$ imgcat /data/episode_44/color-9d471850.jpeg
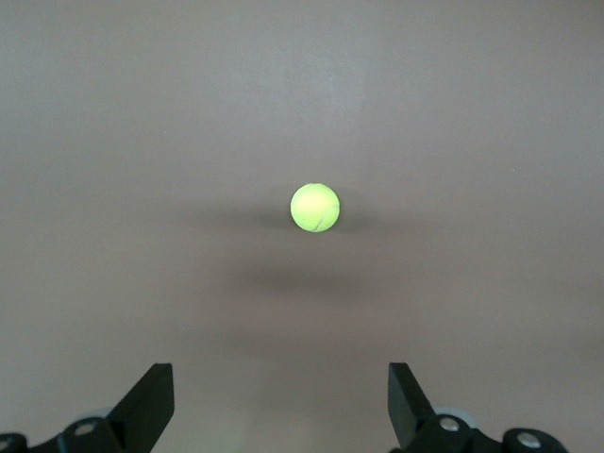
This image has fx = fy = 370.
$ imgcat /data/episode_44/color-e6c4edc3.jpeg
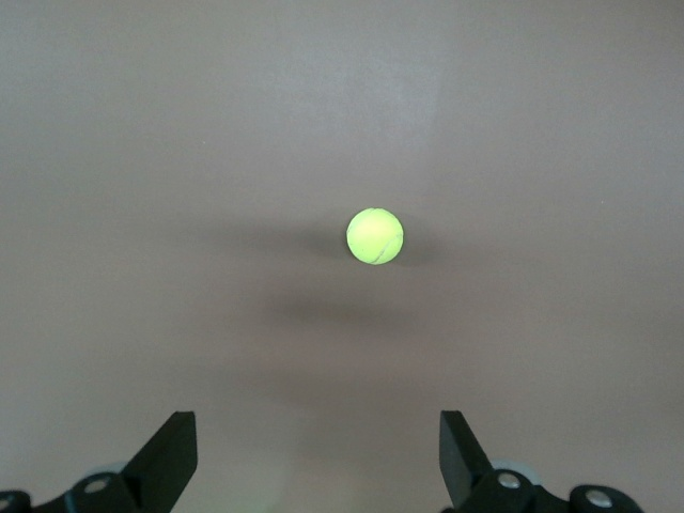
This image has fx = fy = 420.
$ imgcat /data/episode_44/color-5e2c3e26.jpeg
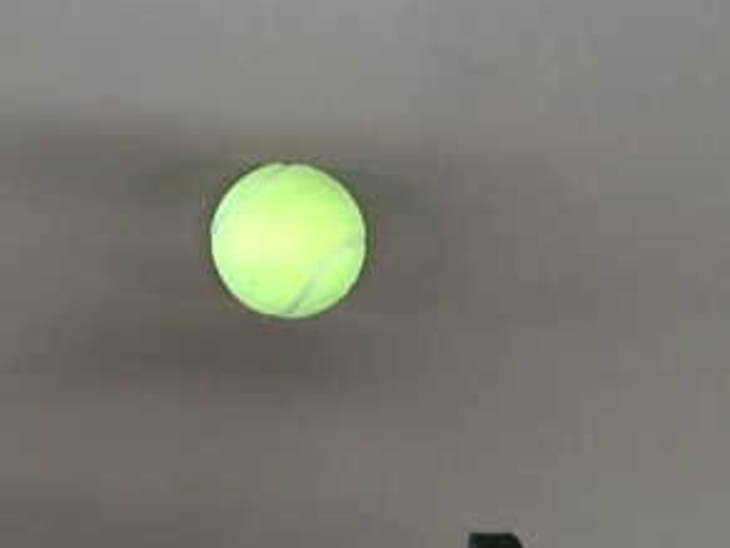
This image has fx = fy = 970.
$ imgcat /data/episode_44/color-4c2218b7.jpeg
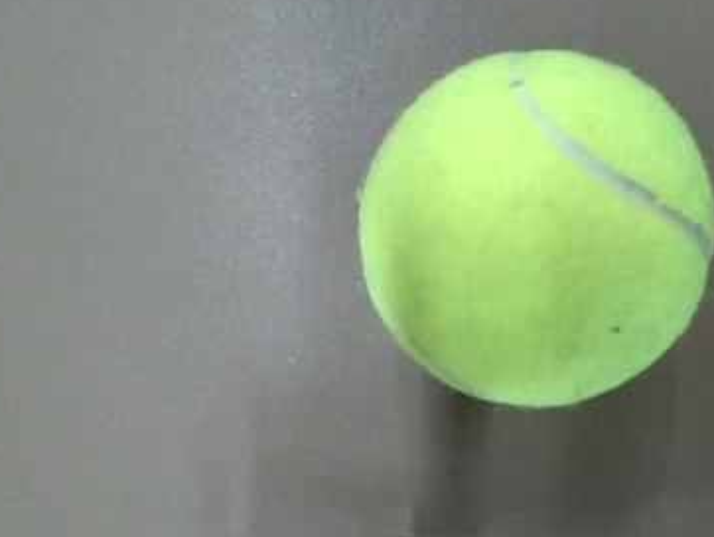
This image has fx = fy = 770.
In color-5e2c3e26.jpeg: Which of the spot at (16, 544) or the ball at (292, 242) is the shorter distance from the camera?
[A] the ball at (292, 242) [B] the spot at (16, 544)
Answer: [A]
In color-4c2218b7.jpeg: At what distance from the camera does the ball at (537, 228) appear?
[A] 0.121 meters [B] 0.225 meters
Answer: [A]
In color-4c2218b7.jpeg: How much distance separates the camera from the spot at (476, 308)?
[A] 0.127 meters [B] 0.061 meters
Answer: [A]
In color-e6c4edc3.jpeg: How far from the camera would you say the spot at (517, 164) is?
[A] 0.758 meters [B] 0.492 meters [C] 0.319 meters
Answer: [B]
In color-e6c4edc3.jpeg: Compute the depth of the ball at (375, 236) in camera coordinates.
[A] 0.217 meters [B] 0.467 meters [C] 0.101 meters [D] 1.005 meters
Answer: [B]
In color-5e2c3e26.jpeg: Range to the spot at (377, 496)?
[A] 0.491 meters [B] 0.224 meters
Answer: [A]
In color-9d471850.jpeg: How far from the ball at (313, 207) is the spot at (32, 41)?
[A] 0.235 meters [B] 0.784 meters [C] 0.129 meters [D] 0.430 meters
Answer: [D]
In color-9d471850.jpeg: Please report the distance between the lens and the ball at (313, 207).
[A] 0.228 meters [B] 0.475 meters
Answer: [B]
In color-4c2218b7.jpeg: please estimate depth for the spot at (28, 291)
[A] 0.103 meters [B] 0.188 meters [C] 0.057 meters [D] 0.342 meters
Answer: [B]
